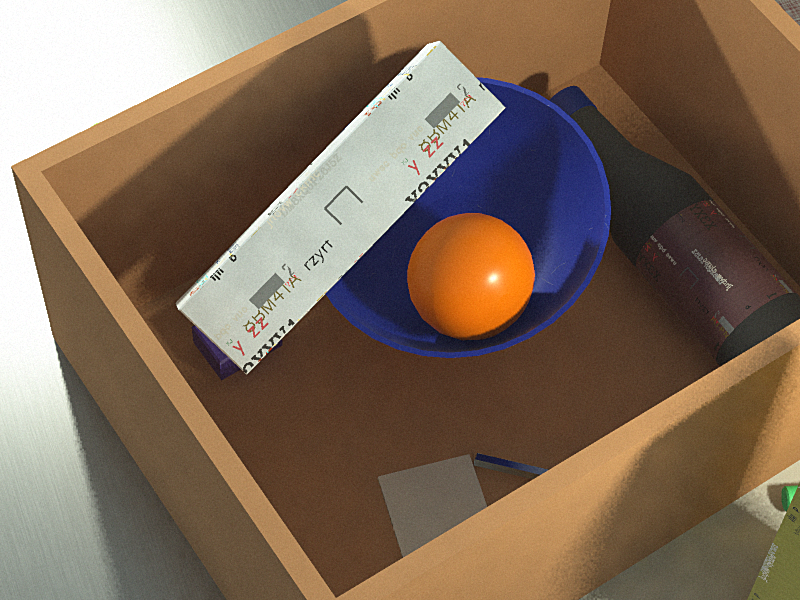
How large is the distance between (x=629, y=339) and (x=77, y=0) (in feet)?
1.401

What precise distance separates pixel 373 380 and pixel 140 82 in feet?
0.861

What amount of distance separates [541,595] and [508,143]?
0.250 meters

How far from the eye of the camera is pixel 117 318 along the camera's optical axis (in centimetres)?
94.6

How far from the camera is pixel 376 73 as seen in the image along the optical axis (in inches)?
43.48

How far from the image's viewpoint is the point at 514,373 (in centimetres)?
112.8

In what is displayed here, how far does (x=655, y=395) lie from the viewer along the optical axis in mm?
1122

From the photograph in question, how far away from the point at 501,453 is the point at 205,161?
0.233 meters

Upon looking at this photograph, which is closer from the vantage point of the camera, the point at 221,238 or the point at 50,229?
the point at 50,229

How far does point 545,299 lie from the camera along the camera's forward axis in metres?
1.045

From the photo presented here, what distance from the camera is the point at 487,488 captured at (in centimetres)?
108.9

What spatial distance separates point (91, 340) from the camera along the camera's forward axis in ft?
3.382

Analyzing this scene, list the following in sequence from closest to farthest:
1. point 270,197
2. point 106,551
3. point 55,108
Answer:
1. point 106,551
2. point 270,197
3. point 55,108

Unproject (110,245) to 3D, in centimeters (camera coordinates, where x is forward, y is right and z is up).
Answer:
(107.8, -16.0, 3.0)

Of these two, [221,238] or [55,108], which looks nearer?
[221,238]

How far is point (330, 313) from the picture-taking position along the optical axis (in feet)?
3.759

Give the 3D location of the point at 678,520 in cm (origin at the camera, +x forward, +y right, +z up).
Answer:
(105.5, 15.1, -11.9)
